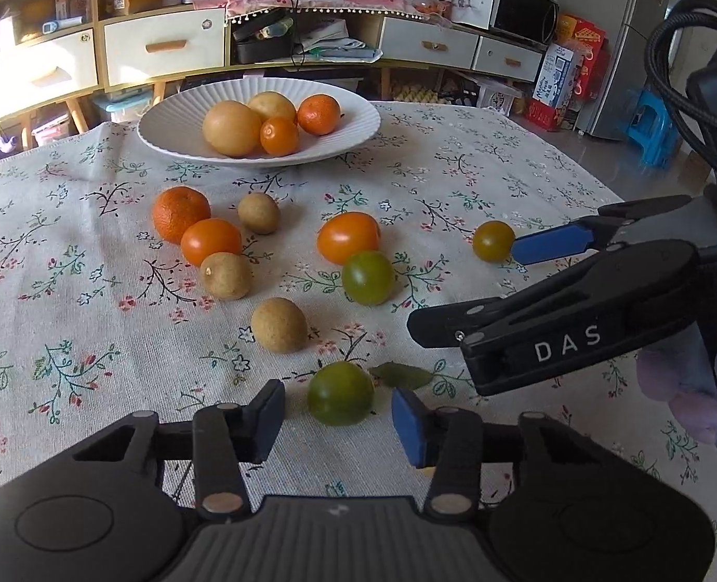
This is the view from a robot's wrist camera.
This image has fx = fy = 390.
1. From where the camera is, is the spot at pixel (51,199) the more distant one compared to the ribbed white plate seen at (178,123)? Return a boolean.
false
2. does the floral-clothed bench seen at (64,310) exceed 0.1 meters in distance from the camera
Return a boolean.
true
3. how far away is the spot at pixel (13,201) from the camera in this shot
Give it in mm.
About 220 millimeters from the camera.
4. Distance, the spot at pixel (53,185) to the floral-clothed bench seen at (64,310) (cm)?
Around 14.2 centimeters.
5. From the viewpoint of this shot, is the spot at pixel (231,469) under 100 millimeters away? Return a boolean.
true
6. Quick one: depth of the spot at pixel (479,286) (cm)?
Its depth is about 23.0 centimeters.
